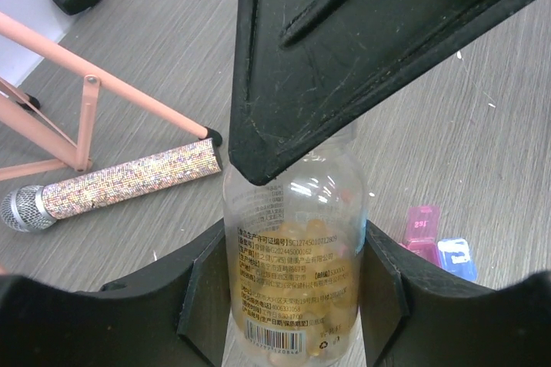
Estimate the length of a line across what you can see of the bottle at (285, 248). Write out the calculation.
Real size ≈ 4.5 cm
Endpoints: (228, 253), (363, 242)
Size in pixels = sqrt((363 - 228)^2 + (253 - 242)^2) = 135 px
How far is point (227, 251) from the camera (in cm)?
11.5
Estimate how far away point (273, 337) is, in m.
0.110
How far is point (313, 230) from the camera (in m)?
0.099
